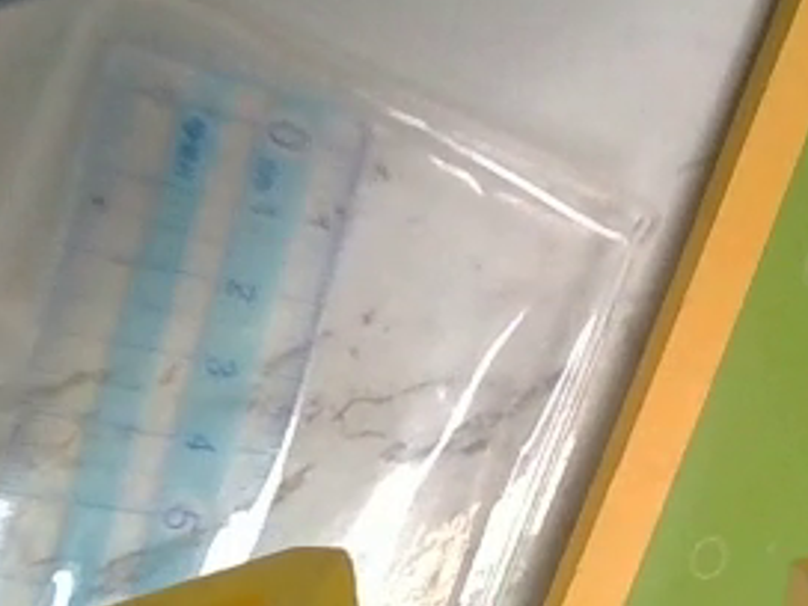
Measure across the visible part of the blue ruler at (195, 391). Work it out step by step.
Actual size ≈ 3.3 cm
Opposite edges: (36, 345), (295, 421)
Size in pixels = √((295 - 36)² + (421 - 345)²) = 270 px
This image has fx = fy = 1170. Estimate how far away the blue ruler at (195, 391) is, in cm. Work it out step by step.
Distance from the camera = focal length · actual size / size in pixels = 1170 · 3.3 / 270 = 14.3 cm
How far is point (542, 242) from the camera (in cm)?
16.4
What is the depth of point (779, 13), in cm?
17.7
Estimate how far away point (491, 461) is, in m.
0.16
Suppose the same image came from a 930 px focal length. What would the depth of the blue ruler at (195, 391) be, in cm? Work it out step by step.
Distance from the camera = focal length · actual size / size in pixels = 930 · 3.3 / 270 = 11.4 cm
